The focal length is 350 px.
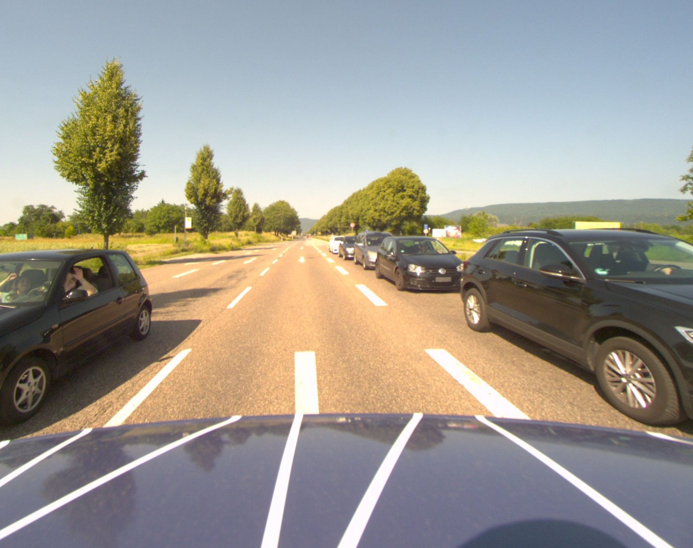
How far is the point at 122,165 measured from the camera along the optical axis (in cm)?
1641

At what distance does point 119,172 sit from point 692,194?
38.1m

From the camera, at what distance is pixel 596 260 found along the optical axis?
13.7 ft

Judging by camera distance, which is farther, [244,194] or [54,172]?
[244,194]

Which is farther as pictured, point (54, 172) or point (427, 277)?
point (54, 172)

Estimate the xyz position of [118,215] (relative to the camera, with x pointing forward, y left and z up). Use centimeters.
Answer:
(1715, 1218, 309)

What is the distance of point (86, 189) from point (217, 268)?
327 inches

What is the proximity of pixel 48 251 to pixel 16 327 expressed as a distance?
24.0 meters

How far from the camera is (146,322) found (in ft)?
17.2

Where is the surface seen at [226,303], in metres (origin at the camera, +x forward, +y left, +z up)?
(8.57, 3.02, -0.73)

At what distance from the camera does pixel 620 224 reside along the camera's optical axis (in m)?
33.1

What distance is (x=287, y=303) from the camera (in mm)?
8616

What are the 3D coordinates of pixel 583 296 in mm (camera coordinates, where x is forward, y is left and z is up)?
(3792, -2254, -196)

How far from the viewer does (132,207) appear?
58.6 feet

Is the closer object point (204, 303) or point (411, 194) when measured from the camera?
point (204, 303)

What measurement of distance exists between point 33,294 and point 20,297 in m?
0.13

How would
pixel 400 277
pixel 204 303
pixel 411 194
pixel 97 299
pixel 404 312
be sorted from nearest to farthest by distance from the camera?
pixel 97 299
pixel 404 312
pixel 204 303
pixel 400 277
pixel 411 194

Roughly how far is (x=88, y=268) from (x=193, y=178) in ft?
120

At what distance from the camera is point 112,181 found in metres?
16.2

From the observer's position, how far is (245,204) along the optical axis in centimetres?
5626

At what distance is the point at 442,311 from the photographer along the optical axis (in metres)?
7.82

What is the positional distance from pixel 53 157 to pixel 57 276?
17.6 m

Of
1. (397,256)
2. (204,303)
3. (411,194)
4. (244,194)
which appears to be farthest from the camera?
(411,194)
